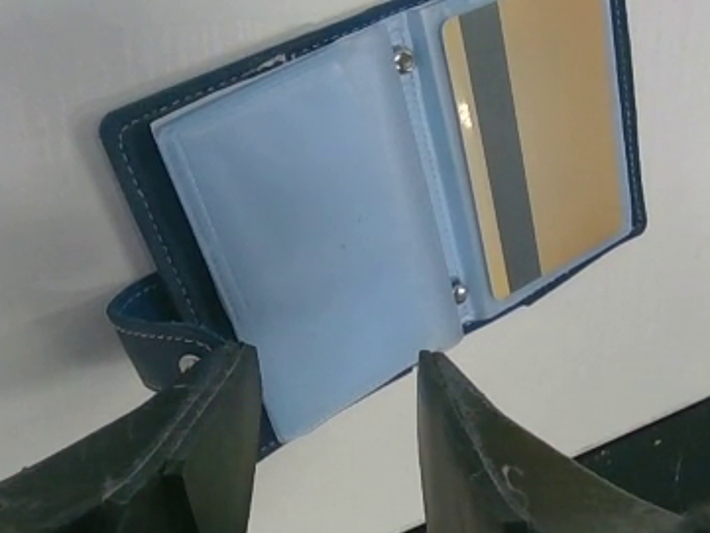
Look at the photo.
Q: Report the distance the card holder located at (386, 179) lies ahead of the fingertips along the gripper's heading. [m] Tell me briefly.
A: 0.065 meters more.
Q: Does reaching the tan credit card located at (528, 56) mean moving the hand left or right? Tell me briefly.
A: Right, no doubt.
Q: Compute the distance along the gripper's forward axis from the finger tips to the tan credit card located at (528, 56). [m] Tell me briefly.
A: The tan credit card located at (528, 56) is 0.098 meters ahead.
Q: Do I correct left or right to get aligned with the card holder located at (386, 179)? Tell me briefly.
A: Right, no doubt.
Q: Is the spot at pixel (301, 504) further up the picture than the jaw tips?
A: No.
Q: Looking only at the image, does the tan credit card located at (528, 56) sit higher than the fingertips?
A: Yes.
